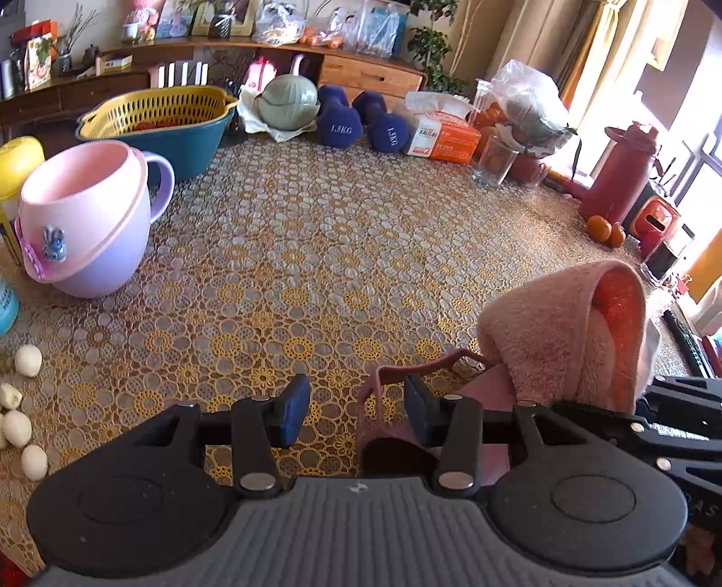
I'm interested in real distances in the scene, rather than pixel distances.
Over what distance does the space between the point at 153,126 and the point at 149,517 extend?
45.5 centimetres

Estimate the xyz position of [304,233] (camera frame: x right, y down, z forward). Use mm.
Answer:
(-48, -63, 309)

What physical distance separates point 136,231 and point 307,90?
14.21 inches

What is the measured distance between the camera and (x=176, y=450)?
6.4 cm

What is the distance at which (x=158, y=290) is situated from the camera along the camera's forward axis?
227mm

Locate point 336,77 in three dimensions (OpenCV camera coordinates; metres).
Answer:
(-0.097, -1.066, 1.361)

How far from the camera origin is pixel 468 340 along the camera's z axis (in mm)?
271

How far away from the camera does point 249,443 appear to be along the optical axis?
0.071 m

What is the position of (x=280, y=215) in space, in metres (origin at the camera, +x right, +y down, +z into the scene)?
(-0.075, -0.084, 0.320)

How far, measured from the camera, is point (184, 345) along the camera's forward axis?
204 millimetres

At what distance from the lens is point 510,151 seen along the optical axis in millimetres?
459

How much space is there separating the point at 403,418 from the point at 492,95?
58.8 cm

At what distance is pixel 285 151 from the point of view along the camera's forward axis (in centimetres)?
41.5

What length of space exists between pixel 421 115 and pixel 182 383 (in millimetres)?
480

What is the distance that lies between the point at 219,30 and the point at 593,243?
1789 millimetres

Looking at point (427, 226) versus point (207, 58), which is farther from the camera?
point (207, 58)

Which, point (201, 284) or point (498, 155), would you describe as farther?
point (498, 155)

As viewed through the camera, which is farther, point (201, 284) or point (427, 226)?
point (427, 226)

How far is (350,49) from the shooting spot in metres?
1.370

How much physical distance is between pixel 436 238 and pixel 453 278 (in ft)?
0.202

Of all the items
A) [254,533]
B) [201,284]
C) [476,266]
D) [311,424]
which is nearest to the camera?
[254,533]

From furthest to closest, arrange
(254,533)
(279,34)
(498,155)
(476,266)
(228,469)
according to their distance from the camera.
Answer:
(279,34) → (498,155) → (476,266) → (228,469) → (254,533)

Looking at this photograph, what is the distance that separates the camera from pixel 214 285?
244 mm
